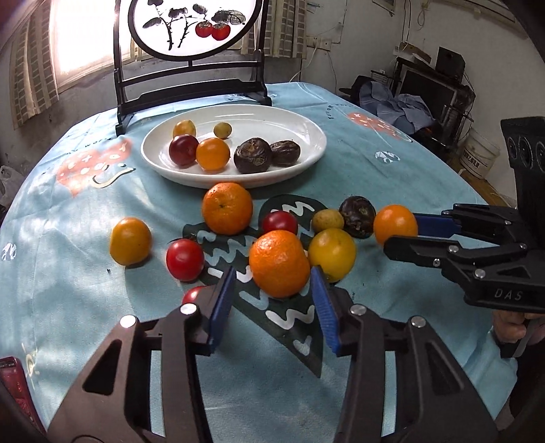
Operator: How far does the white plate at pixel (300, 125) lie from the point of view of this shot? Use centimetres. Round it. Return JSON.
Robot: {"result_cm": 33}
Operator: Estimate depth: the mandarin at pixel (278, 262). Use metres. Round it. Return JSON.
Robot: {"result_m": 0.13}
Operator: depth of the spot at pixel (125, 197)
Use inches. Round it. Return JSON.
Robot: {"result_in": 8}
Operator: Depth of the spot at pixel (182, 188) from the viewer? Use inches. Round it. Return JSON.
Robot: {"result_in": 9}
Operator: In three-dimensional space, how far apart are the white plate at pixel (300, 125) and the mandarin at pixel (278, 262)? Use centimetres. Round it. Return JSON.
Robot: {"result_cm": 27}
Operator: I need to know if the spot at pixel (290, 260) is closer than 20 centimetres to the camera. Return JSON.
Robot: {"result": true}
